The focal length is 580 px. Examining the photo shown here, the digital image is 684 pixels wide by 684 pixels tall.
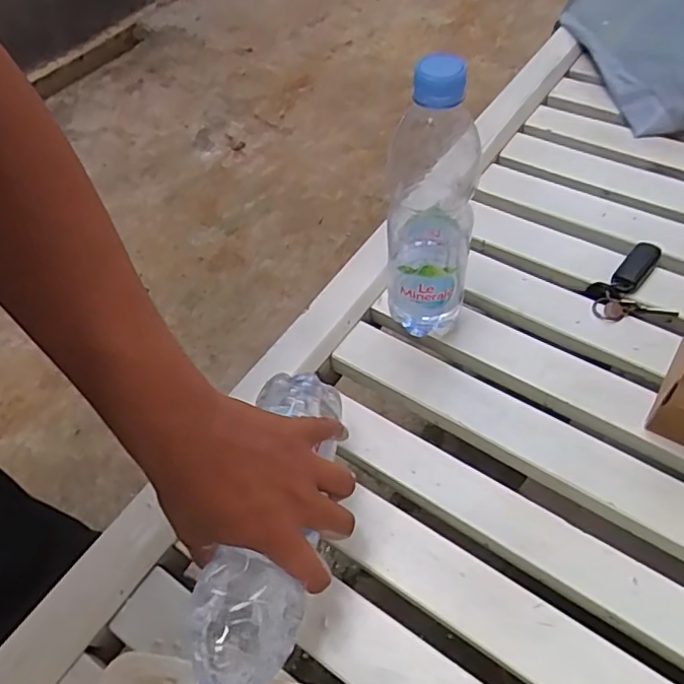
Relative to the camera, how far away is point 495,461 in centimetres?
46.8

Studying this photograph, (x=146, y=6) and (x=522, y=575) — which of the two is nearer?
(x=522, y=575)

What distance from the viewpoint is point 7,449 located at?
95.6 cm

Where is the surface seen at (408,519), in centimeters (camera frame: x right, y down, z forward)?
(5.0, 13.4, 44.0)

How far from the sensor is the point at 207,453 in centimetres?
32.0

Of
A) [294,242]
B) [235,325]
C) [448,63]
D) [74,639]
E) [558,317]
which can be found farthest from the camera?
[294,242]

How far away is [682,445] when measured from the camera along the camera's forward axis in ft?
1.481

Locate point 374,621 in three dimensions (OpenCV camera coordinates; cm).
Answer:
(2.3, 19.2, 40.1)

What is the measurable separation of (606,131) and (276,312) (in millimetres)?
621

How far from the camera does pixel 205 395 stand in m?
0.323

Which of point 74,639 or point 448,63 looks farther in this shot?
point 74,639

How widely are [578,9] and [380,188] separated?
0.519m

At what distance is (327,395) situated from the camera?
443 millimetres

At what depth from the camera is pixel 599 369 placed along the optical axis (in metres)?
0.507

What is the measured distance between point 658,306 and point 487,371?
17.2cm

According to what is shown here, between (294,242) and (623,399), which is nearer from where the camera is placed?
(623,399)

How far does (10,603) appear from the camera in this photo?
0.625 m

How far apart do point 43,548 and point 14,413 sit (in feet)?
1.381

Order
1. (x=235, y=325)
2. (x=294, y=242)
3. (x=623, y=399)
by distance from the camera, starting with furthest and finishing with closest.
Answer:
(x=294, y=242) → (x=235, y=325) → (x=623, y=399)

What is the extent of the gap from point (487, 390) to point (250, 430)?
0.241 metres

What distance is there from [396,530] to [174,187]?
1.074 m

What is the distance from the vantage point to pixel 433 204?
1.559 feet

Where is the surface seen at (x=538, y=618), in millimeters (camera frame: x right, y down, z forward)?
(132, 186, 393)
